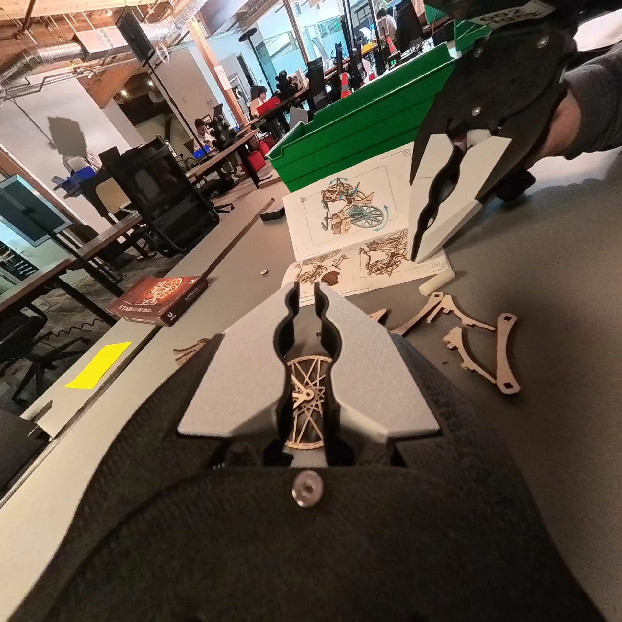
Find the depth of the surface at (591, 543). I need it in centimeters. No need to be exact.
approximately 10 cm

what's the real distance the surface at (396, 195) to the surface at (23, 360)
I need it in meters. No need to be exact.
approximately 4.46 m

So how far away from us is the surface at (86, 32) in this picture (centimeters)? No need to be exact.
approximately 424 cm

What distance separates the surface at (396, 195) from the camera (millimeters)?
approximately 290 mm

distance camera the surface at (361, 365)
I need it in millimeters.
approximately 83 mm

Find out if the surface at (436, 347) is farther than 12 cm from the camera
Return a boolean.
true

